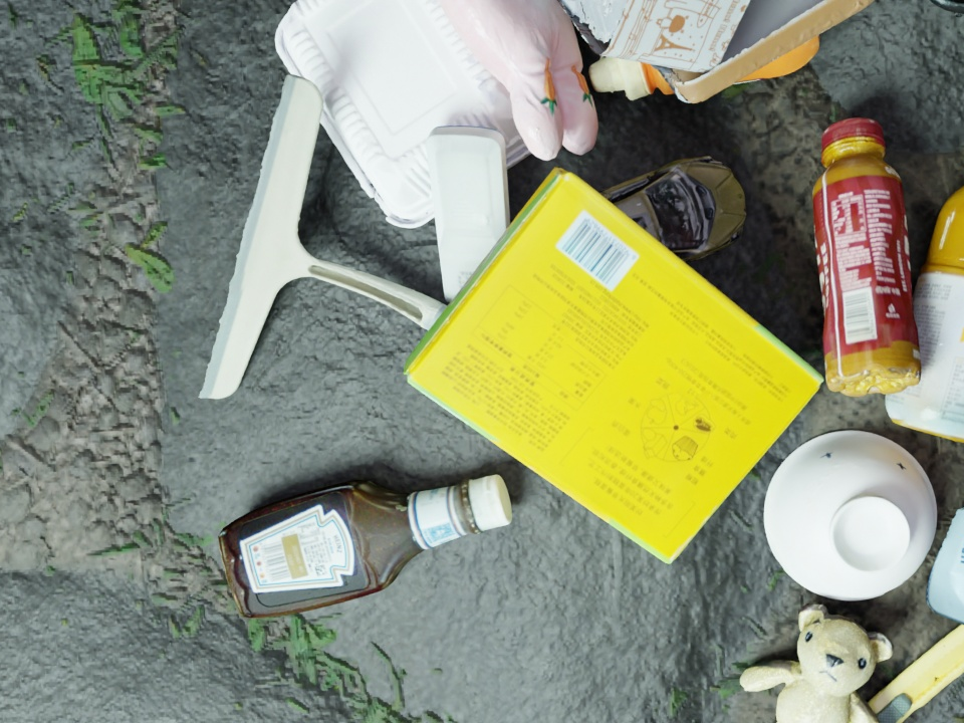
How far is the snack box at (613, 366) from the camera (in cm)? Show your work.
Endpoints: (478, 268), (746, 474)
Actual size ~ 21.3 cm
Apparent size = sqrt((746 - 478)**2 + (474 - 268)**2) = 338 px
Focal length ~ 920 px
Distance from the camera = focal length * actual size / apparent size = 920 * 21.3 / 338 = 58.0 cm
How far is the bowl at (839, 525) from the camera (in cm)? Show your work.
Endpoints: (762, 515), (937, 515)
Actual size ~ 11.5 cm
Apparent size = 937 - 762 = 175 px
Distance from the camera = focal length * actual size / apparent size = 920 * 11.5 / 175 = 60.5 cm
